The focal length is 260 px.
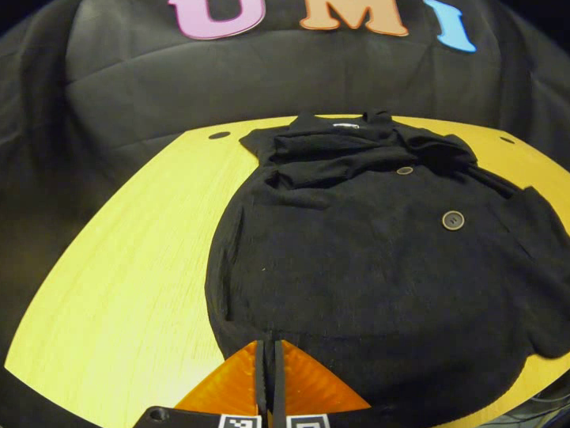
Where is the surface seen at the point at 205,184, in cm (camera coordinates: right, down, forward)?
(-10.4, -4.5, 31.6)

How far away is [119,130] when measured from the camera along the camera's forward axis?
648mm

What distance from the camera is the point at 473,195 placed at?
0.223 meters

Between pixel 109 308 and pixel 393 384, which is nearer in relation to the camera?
pixel 393 384

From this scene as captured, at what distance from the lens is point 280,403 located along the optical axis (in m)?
0.068

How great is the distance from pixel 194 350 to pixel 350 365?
93mm

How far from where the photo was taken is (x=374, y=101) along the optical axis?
66.7 centimetres

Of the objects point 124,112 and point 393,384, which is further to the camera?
point 124,112

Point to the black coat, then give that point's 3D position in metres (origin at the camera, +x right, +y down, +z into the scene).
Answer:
(383, 270), at (0.069, 0.043, 0.159)

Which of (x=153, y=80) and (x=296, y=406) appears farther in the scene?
(x=153, y=80)

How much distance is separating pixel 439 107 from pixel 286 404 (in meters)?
0.924

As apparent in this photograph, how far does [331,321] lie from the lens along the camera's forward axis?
0.132 m

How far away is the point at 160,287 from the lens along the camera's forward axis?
0.169 m

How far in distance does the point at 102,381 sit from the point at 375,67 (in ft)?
2.929

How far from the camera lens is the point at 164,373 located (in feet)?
0.353

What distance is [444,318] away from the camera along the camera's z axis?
11.6 cm

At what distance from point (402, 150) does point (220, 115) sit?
22.33 inches

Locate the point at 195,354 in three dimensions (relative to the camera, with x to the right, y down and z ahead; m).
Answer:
(-0.053, 0.094, 0.121)
